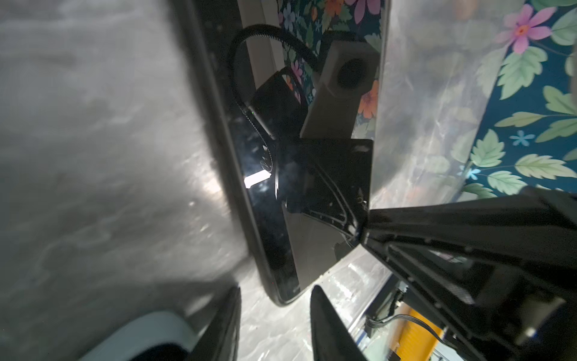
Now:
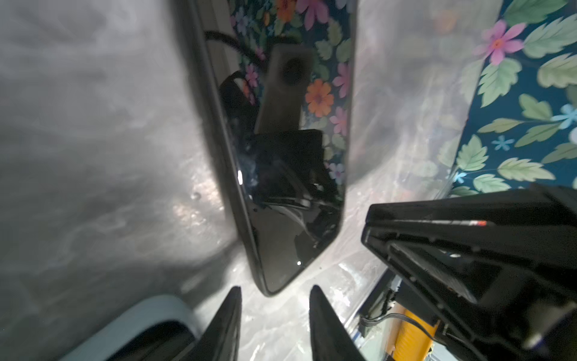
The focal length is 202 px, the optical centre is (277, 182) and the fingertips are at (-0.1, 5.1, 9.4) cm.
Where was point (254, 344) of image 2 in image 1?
[258, 353]
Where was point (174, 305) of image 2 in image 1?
[173, 324]
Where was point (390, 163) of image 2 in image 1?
[405, 160]
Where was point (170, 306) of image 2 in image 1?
[169, 325]
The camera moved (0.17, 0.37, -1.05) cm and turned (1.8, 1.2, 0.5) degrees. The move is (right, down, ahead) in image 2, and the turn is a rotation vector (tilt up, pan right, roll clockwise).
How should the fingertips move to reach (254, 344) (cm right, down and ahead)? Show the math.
Match in image 1: (258, 353)
Lens distortion: small
Corrected for the turn = (258, 353) rotated by (-1.8, -1.2, -0.5) degrees = (255, 365)
Parallax in y = 365 - 344 = 21 px
Pixels from centre = 365 - 182 = 183 px
Depth = (focal length × move down - pixels from centre × move ahead) / parallax = (202 × 0.37 - 183 × (-1.05)) / 21 = (74.74 - (-192.15)) / 21 = 266.89 / 21 = 12.7 cm
Right of the camera ≈ -1.4 cm
Down from the camera ≈ 9.6 cm
Offset = (right, down, depth) - fingertips = (-1.4, 9.6, 12.7) - (-0.1, 5.1, 9.4) = (-1.3, 4.5, 3.3) cm
Between the fingers? no
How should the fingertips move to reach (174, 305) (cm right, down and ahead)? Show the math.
Match in image 1: (173, 324)
Lens distortion: small
Corrected for the turn = (173, 324) rotated by (-1.8, -1.2, -0.5) degrees = (166, 336)
Parallax in y = 336 - 305 = 31 px
Pixels from centre = 336 - 182 = 154 px
Depth = (focal length × move down - pixels from centre × move ahead) / parallax = (202 × 0.37 - 154 × (-1.05)) / 31 = (74.74 - (-161.7)) / 31 = 236.44 / 31 = 7.6 cm
Right of the camera ≈ -3.9 cm
Down from the camera ≈ 4.4 cm
Offset = (right, down, depth) - fingertips = (-3.9, 4.4, 7.6) - (-0.1, 5.1, 9.4) = (-3.8, -0.7, -1.8) cm
Between the fingers? maybe
